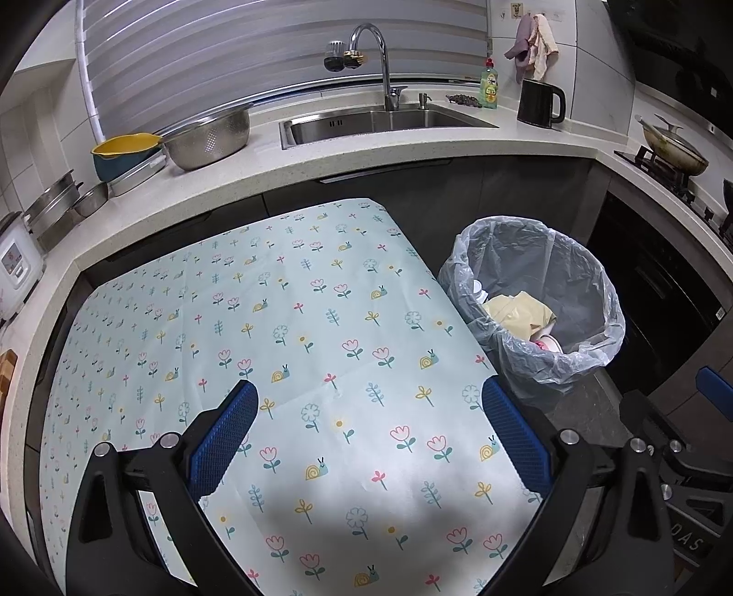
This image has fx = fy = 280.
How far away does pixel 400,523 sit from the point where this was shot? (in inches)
6.0

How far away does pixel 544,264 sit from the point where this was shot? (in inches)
15.6

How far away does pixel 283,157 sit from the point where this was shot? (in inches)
19.3

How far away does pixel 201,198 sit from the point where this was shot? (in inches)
17.1

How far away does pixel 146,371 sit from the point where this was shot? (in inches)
10.1

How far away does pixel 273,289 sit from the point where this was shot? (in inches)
12.9

